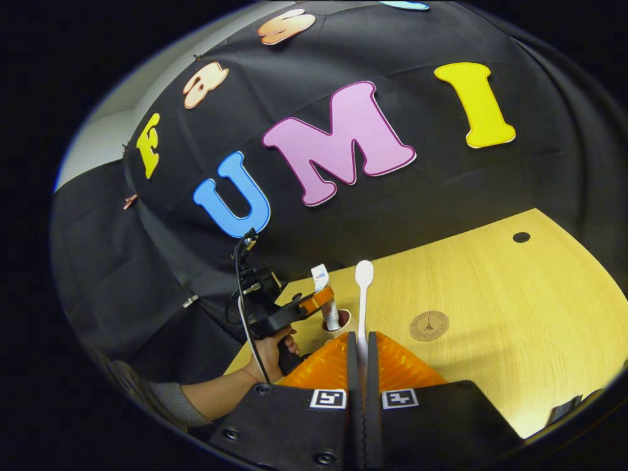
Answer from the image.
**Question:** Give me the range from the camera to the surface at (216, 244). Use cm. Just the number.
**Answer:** 86.2

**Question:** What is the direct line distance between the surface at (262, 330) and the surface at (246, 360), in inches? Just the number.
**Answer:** 19.2

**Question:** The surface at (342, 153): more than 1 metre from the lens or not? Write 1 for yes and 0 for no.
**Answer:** 0

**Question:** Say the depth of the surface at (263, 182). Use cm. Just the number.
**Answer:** 65.6

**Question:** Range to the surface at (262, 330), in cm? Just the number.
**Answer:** 29.8

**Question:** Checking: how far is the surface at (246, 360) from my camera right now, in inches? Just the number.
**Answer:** 24.0

